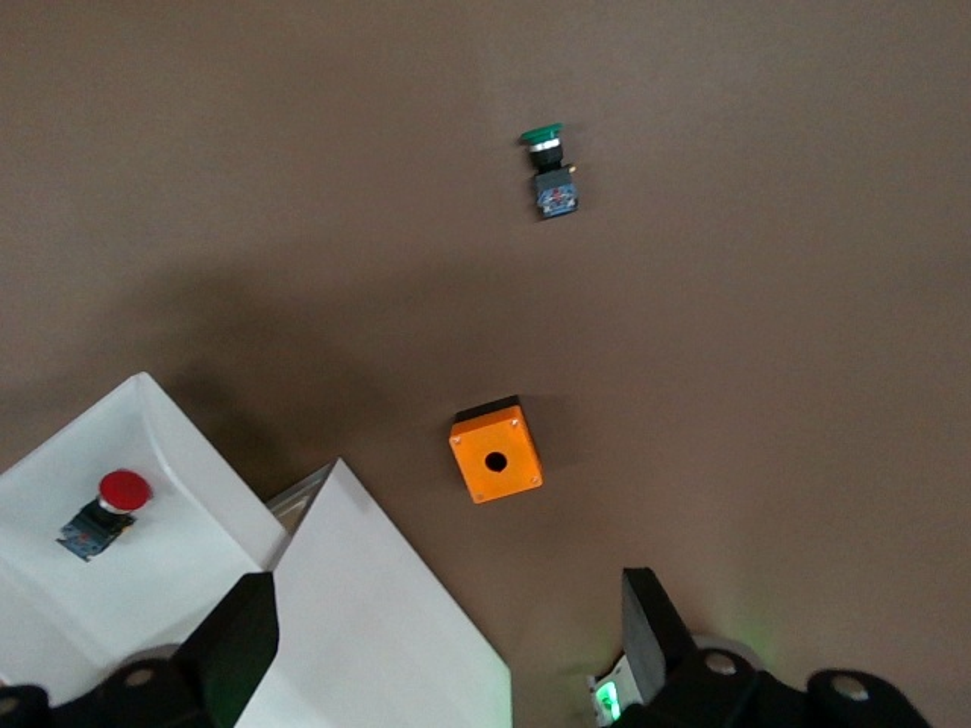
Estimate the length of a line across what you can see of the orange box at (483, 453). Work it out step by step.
Physical span: about 7.7 cm
Edge pixels: (457, 462), (531, 439)
Span in pixels = sqrt((531 - 457)^2 + (462 - 439)^2) = 77 px
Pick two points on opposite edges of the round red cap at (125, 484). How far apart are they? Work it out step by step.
Physical span: about 3.3 cm
Edge pixels: (125, 470), (125, 510)
Span in pixels = 510 - 470 = 40 px
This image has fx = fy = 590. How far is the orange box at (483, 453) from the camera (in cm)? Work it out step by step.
Depth = focal length * physical span / span in pixels = 590 * 7.7 / 77 = 59.0 cm
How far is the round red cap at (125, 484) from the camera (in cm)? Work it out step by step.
Depth = focal length * physical span / span in pixels = 590 * 3.3 / 40 = 48.7 cm
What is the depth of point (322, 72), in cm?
53.7
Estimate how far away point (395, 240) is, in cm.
58.2
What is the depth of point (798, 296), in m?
0.573
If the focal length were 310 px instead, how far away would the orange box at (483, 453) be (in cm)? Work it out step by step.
Depth = focal length * physical span / span in pixels = 310 * 7.7 / 77 = 31.0 cm
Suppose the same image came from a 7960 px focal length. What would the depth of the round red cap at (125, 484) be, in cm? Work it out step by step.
Depth = focal length * physical span / span in pixels = 7960 * 3.3 / 40 = 656.7 cm
